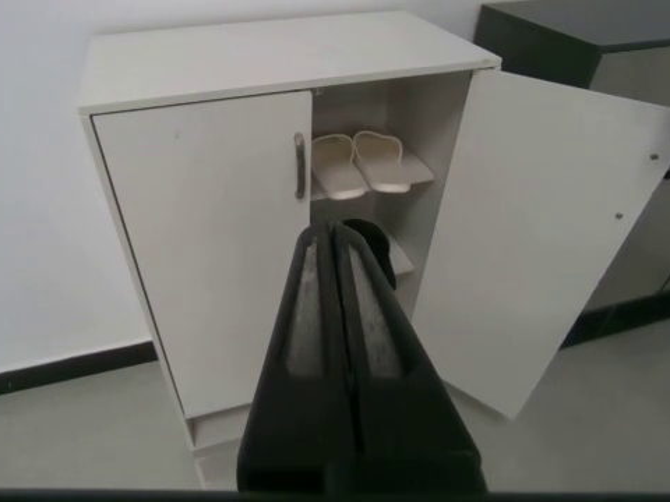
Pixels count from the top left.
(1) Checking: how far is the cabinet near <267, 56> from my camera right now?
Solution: about 65.8 cm
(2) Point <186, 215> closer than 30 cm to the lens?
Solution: no
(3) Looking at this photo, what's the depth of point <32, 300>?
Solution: about 100.4 cm
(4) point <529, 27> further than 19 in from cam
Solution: yes
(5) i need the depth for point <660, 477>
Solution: about 116.4 cm
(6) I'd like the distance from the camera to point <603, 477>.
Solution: about 114.9 cm
